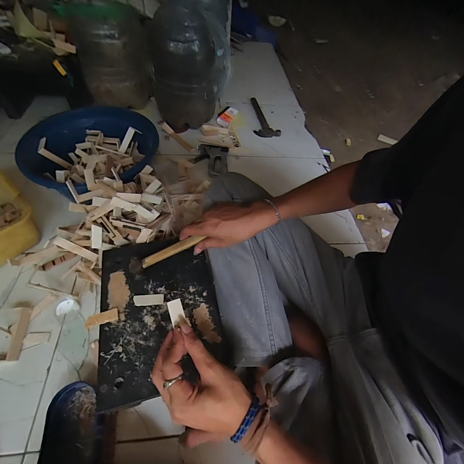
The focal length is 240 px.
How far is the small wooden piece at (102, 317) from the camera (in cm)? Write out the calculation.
Edge pixels: (85, 323), (118, 313)
Physical span across the line of sight ≈ 6.0 cm
Apparent span = sqrt((118 - 85)^2 + (323 - 313)^2) = 34 px
Distance = focal length * physical span / apparent span = 240 * 6.0 / 34 = 42.4 cm
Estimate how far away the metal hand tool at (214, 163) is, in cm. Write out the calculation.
Edge pixels: (194, 160), (227, 160)
Physical span across the line of sight ≈ 11.8 cm
Apparent span = 227 - 194 = 33 px
Distance = focal length * physical span / apparent span = 240 * 11.8 / 33 = 85.8 cm
